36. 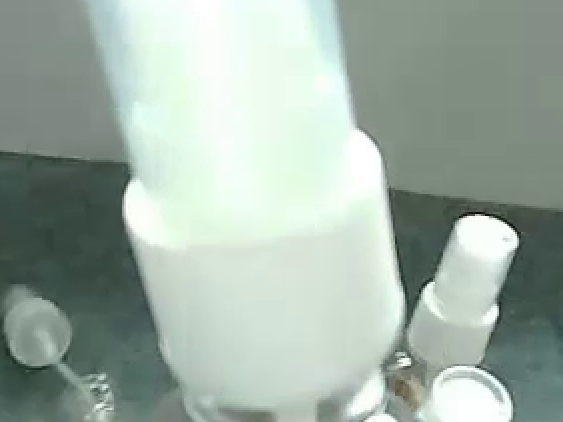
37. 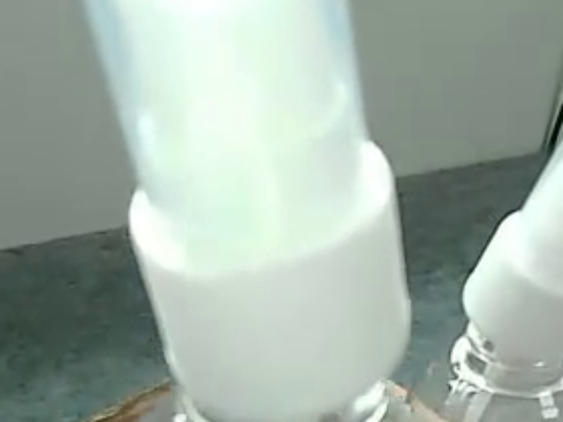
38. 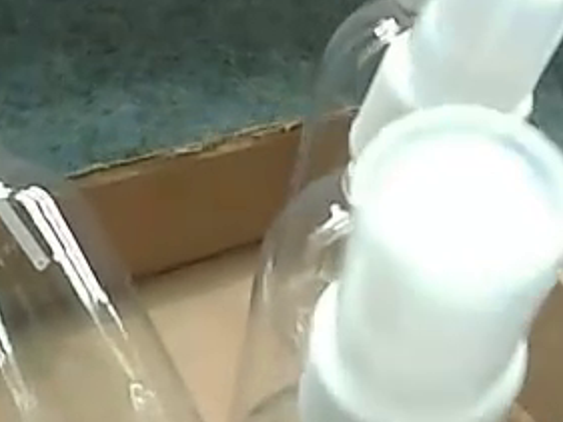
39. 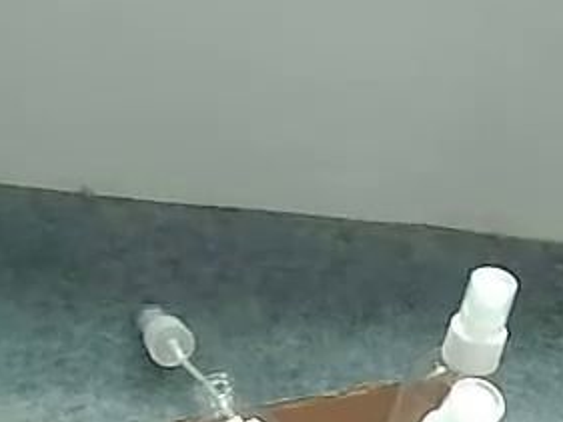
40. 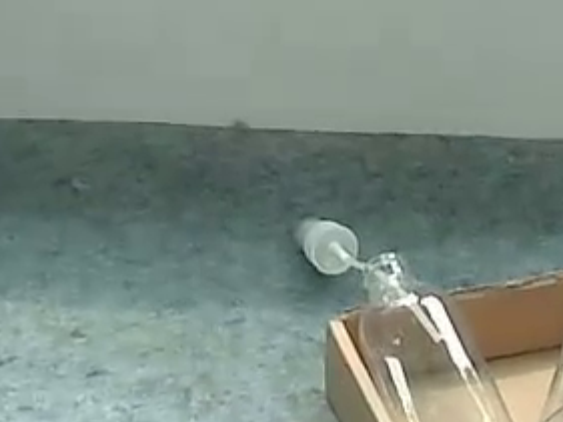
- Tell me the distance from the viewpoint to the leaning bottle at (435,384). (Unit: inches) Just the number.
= 13.0
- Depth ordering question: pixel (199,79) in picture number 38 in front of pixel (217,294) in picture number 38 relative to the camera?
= Nope.
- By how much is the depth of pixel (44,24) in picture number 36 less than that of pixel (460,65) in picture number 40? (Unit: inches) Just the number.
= 4.4
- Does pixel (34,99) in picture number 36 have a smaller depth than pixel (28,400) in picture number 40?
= Nope.
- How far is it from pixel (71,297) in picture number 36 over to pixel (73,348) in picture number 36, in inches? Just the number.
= 1.2
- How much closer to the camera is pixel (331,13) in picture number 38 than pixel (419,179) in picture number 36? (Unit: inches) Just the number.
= 4.8
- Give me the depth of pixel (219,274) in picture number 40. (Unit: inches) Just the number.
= 17.4
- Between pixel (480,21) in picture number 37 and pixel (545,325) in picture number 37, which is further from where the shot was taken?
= pixel (480,21) in picture number 37
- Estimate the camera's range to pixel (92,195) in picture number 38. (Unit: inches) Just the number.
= 9.2
